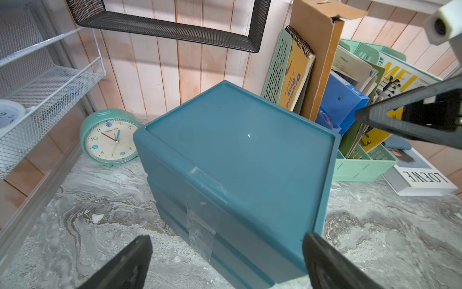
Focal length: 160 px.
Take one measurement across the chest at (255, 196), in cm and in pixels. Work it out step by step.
Physical size ≈ 19.5 cm
Edge pixels: (133, 138), (322, 228)
Size in pixels = sqrt((322 - 133)^2 + (228 - 138)^2) = 209 px
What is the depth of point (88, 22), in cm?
28.7
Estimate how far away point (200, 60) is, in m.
0.47
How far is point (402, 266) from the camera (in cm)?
33.5
